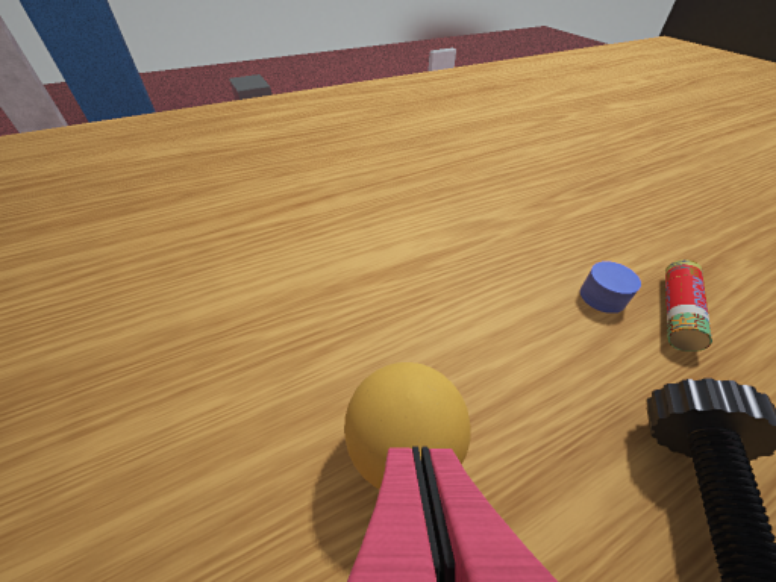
- forward reach from fingertips to the battery: 5.4 inches
- Wrist image vertical direction from the gripper's centerline for the cylinder: up
- distance from fingertips to the bolt: 5.8 inches
- the cylinder left/right from fingers: 5.5 inches to the right
- jaw tips to the cylinder forward along the gripper's axis: 5.8 inches
- planar end effector move to the battery: 7.2 inches to the right / 1.0 inches up
